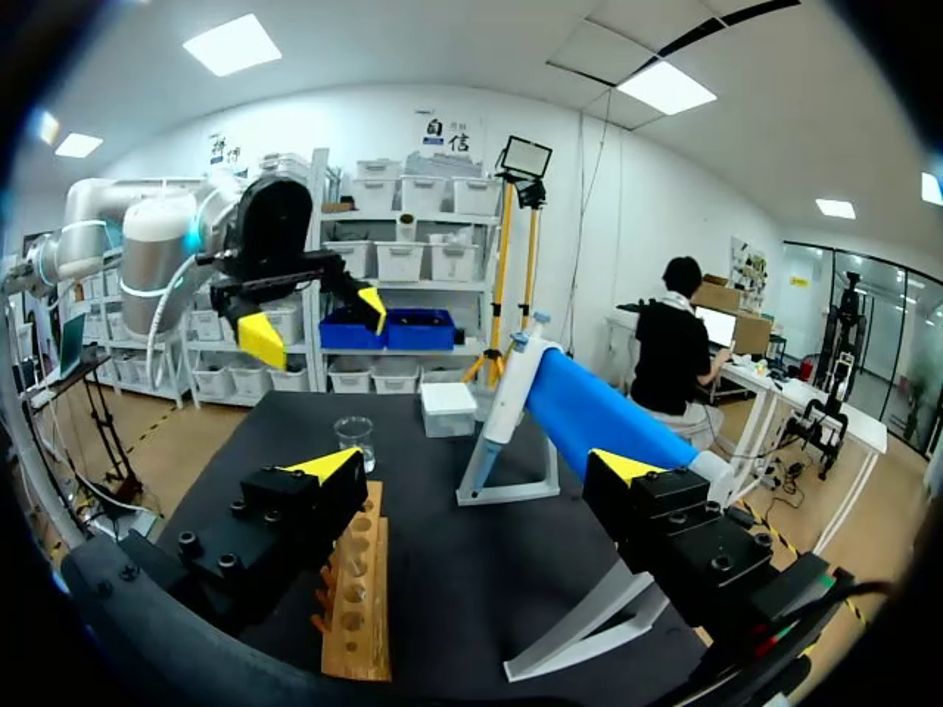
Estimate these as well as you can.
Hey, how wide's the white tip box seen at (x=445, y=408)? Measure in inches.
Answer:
About 4.3 inches.
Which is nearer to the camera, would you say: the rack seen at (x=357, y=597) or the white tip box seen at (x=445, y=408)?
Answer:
The closer one is the rack.
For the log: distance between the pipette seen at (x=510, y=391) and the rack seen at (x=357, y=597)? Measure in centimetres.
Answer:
Best guess: 25.5 centimetres.
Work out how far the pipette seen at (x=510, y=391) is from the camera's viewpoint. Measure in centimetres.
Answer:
It's 31.6 centimetres away.
